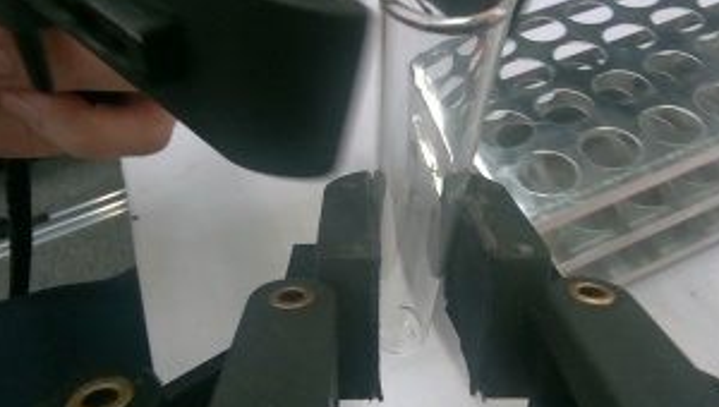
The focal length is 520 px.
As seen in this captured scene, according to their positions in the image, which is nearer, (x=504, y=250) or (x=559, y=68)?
(x=504, y=250)

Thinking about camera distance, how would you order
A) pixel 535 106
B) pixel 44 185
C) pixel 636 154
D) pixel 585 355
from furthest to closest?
pixel 44 185 → pixel 535 106 → pixel 636 154 → pixel 585 355

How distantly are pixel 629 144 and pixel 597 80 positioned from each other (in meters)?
0.04

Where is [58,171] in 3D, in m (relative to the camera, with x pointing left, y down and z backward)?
(0.782, -0.083, -1.373)

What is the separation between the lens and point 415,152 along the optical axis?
76 millimetres

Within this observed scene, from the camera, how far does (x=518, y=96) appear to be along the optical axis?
18.5 centimetres

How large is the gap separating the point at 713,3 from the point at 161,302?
268mm

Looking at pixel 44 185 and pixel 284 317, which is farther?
pixel 44 185

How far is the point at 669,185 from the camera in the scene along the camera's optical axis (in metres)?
0.18

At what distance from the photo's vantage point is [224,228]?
26.4cm

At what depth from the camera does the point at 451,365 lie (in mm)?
198

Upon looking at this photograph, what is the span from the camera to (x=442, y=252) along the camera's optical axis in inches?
3.64

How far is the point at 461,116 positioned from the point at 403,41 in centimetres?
1.3

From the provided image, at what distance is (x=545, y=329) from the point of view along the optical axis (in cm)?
7.1

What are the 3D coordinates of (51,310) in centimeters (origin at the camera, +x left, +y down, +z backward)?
(17.8, 6.2, -30.2)

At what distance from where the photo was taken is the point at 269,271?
242mm

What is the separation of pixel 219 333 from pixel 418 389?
88mm

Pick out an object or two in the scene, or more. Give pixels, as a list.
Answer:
- clear glass test tube (430, 116)
